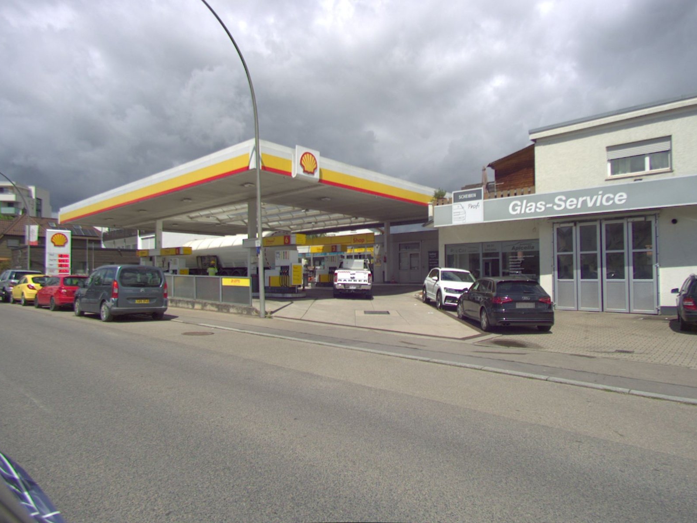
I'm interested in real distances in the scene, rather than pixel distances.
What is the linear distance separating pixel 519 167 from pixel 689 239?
6919 mm

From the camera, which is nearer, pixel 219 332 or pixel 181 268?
pixel 219 332

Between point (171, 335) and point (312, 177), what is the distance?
8.60 metres

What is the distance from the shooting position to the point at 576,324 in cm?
1268

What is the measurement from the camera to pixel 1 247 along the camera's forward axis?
5488 centimetres

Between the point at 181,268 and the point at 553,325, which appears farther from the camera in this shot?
the point at 181,268

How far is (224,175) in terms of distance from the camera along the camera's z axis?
16814 mm

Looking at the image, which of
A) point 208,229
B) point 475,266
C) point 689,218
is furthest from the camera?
point 208,229

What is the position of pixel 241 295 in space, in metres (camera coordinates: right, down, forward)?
(-3.86, 1.19, 15.78)

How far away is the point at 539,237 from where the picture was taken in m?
18.8

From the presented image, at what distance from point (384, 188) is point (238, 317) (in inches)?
378

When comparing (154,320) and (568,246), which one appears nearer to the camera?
(154,320)

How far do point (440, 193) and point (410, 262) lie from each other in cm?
960

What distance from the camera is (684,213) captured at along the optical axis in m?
14.6

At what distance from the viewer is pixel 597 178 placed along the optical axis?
16527mm

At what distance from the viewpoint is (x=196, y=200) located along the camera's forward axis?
887 inches

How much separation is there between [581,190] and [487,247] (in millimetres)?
5402

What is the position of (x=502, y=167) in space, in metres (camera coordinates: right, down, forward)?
(7.04, -4.18, 19.64)

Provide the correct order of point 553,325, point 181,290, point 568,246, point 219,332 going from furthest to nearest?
point 568,246, point 181,290, point 219,332, point 553,325

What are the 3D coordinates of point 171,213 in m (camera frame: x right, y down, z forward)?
(-10.79, -2.86, 26.82)

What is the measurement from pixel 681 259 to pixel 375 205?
14.4m

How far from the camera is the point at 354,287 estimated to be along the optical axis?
19950 millimetres

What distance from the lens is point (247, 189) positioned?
19899 millimetres
